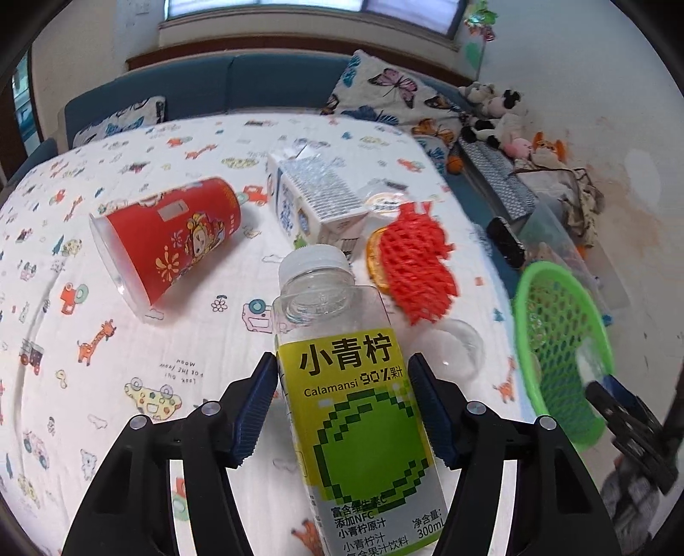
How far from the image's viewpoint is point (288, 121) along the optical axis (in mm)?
384

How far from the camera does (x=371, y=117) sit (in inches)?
34.59

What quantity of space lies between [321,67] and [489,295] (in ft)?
3.65

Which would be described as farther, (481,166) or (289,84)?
(481,166)

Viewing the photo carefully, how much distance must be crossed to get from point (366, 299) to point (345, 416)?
53 millimetres

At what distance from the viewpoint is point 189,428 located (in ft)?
0.21

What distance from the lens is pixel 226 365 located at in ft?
0.55

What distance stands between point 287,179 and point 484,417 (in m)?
0.20

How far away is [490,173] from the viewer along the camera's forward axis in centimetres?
88.8

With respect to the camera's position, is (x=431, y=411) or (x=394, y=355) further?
(x=394, y=355)

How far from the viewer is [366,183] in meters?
0.31

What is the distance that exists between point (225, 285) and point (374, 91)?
1029mm

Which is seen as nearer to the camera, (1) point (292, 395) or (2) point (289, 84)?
(1) point (292, 395)

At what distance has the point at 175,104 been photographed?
30.77 inches

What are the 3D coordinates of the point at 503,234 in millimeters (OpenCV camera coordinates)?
(542, -189, 747)

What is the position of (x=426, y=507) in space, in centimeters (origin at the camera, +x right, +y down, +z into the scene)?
(3.4, 8.5, 7.4)

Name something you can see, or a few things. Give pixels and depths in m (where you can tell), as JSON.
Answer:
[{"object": "window", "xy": [308, 8]}, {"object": "patterned worktop", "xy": [128, 342], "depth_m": 0.154}]

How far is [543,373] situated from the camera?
375mm
